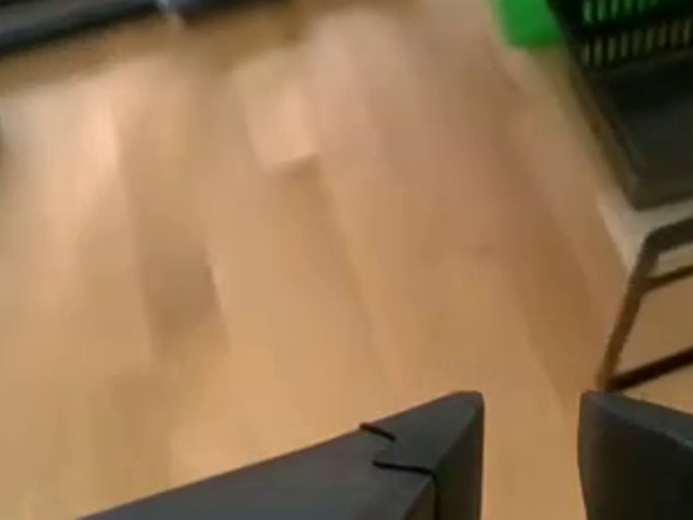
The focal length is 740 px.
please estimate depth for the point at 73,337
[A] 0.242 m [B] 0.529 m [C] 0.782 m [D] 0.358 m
[B] 0.529 m
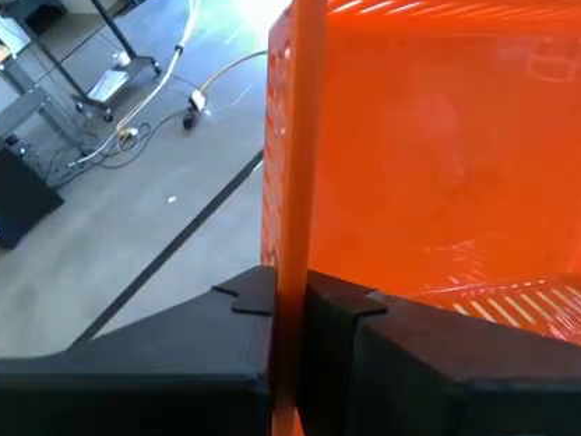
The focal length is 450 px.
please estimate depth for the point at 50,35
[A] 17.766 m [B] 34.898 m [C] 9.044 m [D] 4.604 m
[D] 4.604 m
